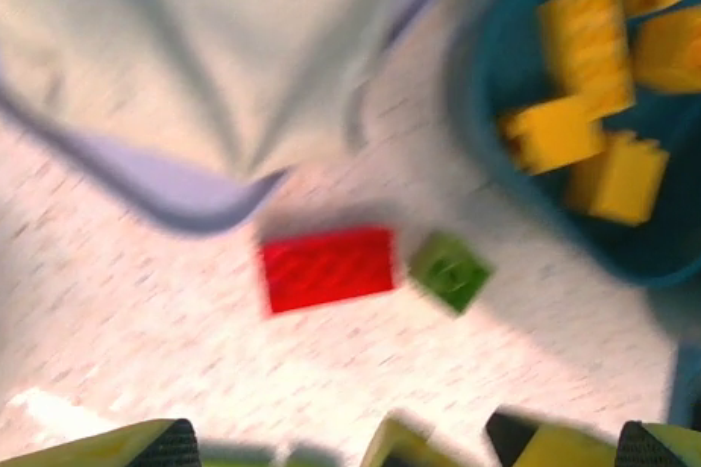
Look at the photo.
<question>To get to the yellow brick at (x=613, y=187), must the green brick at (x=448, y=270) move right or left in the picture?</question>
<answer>Right.</answer>
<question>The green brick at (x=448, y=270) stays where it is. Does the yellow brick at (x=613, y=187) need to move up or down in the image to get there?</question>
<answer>Down.</answer>
